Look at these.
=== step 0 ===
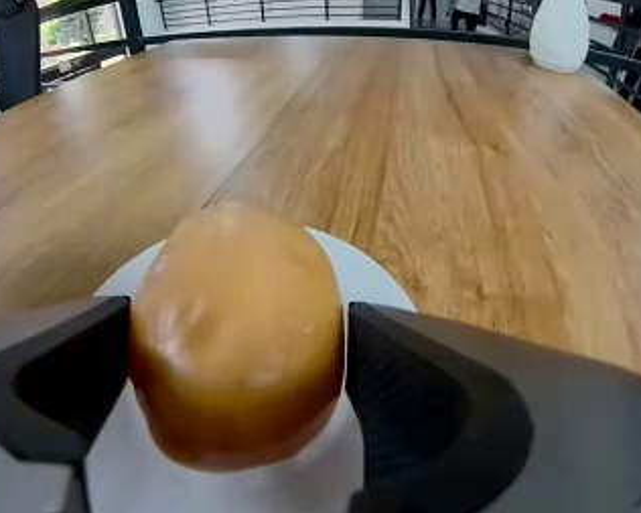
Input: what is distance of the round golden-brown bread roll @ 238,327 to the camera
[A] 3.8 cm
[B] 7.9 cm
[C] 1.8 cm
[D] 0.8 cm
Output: B
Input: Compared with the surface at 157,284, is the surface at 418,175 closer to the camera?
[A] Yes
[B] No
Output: B
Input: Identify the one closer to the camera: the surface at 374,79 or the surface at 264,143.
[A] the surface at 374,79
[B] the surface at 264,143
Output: B
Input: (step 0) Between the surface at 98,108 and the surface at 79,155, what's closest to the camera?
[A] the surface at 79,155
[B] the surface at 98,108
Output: A
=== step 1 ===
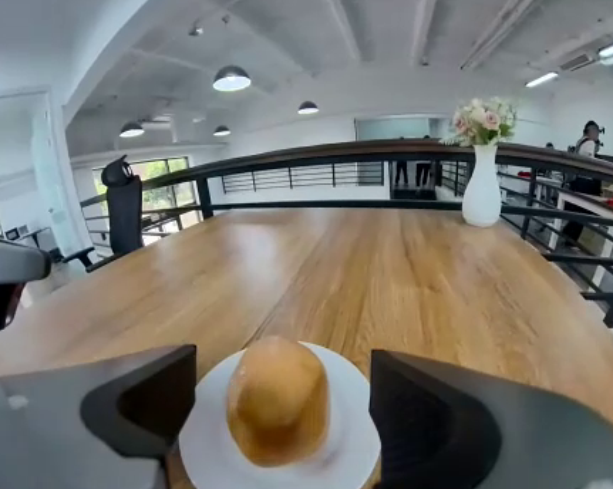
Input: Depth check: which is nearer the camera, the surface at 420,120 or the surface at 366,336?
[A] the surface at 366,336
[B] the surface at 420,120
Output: A
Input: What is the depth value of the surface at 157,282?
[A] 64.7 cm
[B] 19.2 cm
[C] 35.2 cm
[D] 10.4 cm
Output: C
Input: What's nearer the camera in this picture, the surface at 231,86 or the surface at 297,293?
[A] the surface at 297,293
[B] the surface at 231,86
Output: A
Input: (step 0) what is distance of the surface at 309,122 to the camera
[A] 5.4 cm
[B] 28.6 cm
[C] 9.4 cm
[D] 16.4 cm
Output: B
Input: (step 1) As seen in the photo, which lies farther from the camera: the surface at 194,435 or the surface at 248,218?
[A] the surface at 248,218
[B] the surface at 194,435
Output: A
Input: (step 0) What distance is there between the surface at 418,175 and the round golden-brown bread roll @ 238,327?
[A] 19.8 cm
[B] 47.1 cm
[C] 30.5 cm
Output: A
